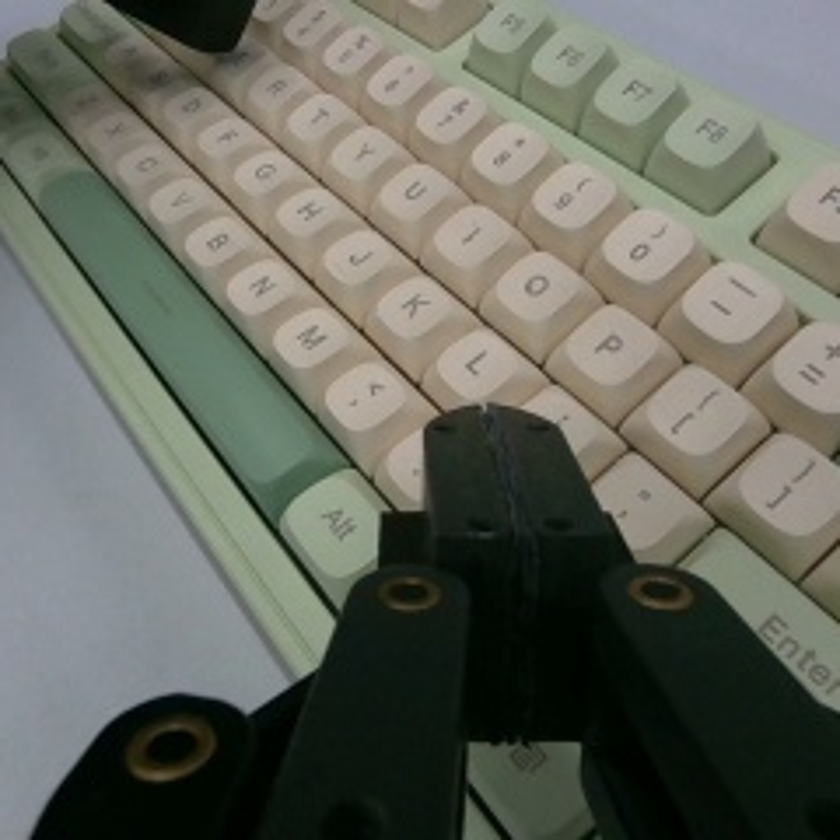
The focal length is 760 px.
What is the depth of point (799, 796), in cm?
4.5
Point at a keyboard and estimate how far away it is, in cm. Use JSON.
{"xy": [379, 218], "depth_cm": 16.6}
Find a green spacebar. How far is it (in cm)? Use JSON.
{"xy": [267, 439], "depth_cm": 14.1}
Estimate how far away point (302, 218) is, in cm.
16.6
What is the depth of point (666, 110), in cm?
15.2
